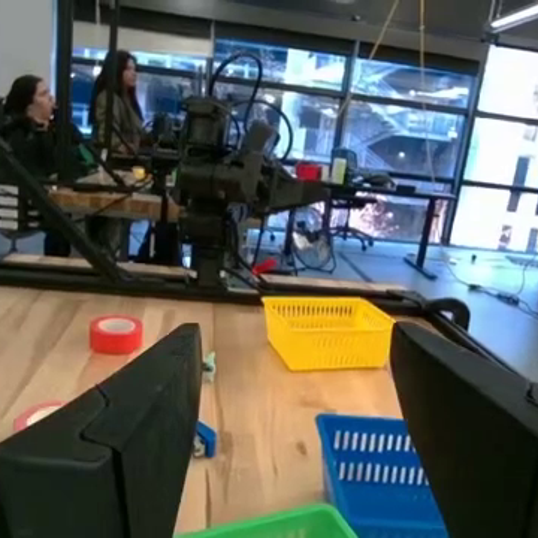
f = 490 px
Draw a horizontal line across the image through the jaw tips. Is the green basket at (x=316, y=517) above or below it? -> Below
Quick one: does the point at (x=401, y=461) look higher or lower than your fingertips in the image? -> Lower
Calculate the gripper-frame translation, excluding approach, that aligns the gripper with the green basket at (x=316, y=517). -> 19 mm right, 169 mm down
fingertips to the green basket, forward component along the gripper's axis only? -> Around 108 mm
